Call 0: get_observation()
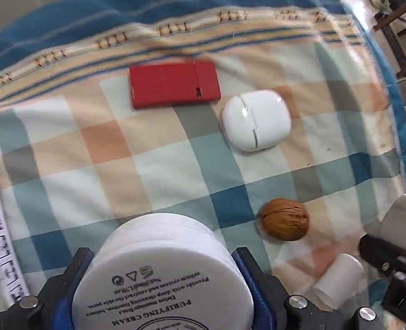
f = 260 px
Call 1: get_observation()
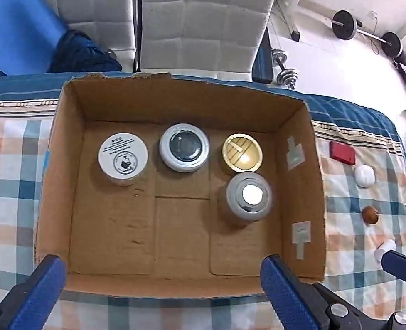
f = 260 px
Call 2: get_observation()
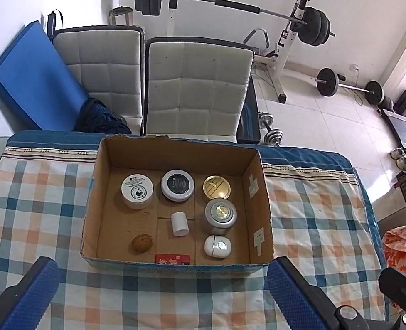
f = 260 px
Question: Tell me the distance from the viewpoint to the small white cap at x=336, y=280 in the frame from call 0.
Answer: 18.3 centimeters.

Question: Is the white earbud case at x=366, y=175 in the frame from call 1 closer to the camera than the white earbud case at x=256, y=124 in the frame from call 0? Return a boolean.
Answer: False

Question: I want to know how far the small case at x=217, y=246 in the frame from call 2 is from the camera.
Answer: 49.3 centimeters.

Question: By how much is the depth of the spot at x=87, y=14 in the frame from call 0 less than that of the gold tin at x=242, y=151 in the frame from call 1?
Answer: 20.5 centimeters.

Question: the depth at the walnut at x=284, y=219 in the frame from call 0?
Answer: 18.1 centimeters.

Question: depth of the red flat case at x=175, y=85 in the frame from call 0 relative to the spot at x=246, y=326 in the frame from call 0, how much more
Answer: 11.1 centimeters.

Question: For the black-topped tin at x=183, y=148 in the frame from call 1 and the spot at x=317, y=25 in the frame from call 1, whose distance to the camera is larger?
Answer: The spot at x=317, y=25 in the frame from call 1.

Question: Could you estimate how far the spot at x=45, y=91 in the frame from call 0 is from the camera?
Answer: 16.8 centimeters.

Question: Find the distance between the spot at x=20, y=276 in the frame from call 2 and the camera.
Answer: 38.3 centimeters.

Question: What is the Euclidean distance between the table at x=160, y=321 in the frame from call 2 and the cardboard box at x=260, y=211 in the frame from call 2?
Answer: 29.1 centimeters.

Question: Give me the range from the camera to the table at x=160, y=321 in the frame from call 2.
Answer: 40.6 centimeters.

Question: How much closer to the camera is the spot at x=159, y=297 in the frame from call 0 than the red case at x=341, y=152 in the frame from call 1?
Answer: 39.1 centimeters.

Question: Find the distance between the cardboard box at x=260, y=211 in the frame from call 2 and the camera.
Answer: 50.7 centimeters.

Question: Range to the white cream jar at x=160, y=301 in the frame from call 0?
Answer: 7.0 centimeters.

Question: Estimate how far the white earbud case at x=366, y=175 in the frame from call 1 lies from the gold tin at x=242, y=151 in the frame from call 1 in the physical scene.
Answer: 29.1 centimeters.

